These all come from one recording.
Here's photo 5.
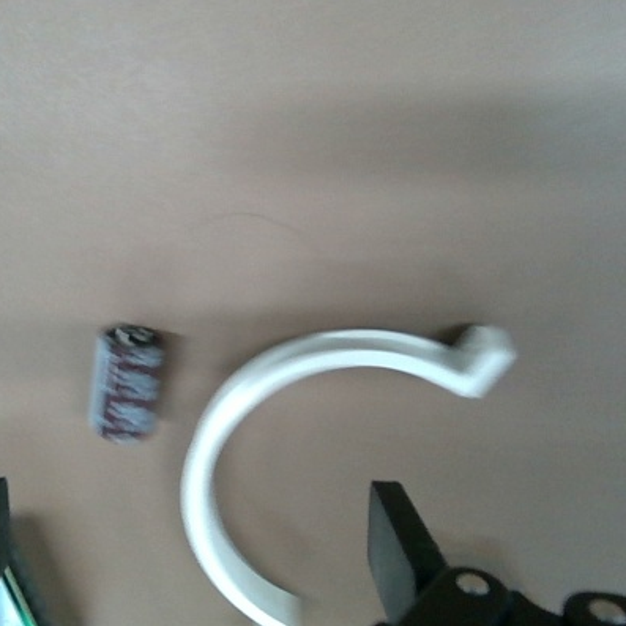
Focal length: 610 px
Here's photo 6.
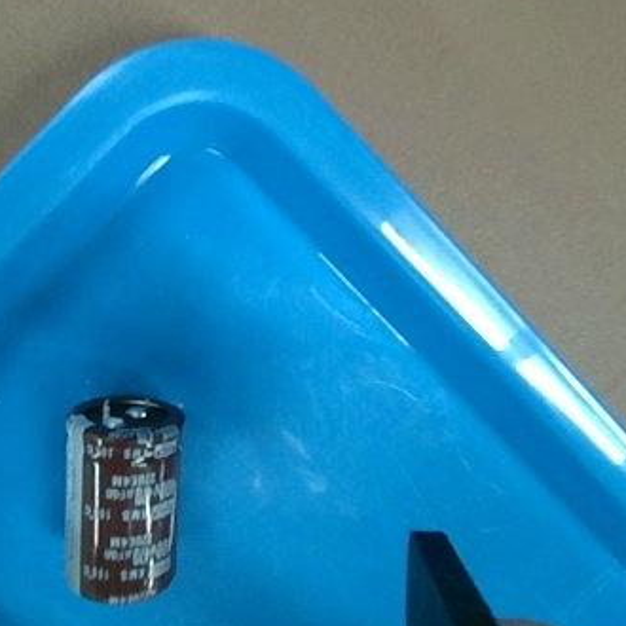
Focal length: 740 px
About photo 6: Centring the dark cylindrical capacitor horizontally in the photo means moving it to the right.
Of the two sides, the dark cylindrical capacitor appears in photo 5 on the left.
